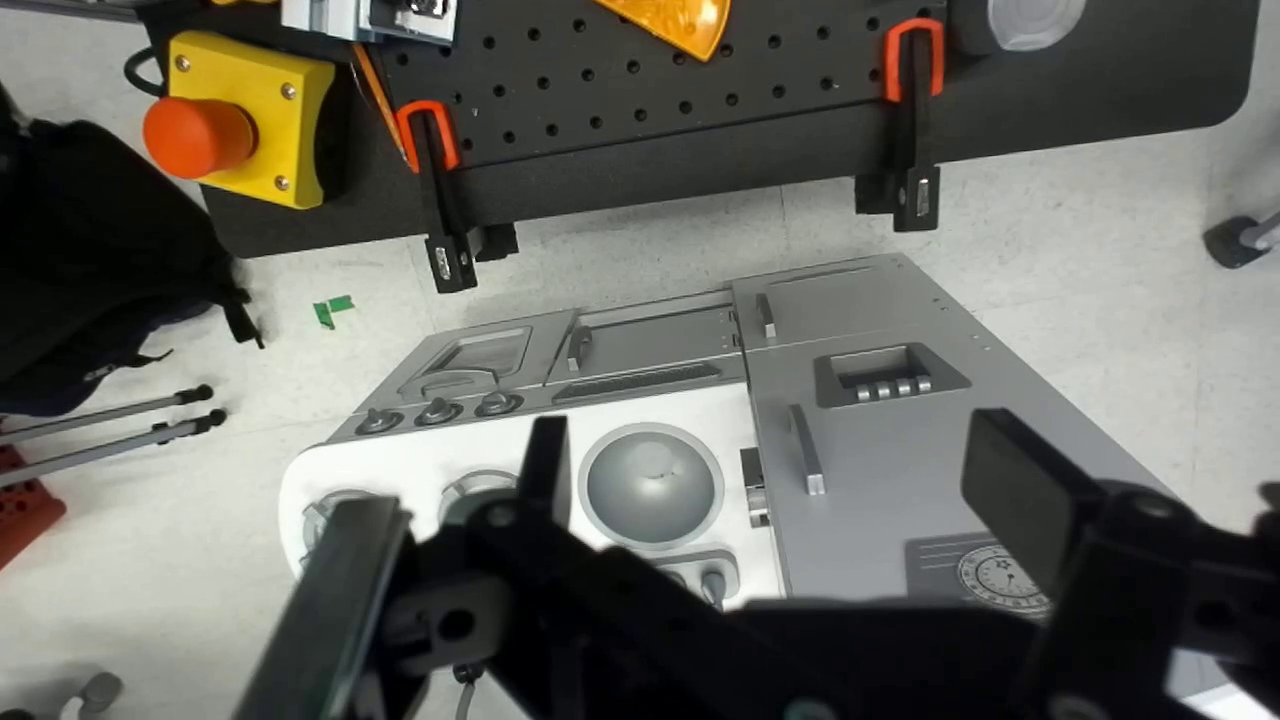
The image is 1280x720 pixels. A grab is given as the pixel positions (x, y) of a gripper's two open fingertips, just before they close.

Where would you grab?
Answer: [[495, 96], [509, 182]]

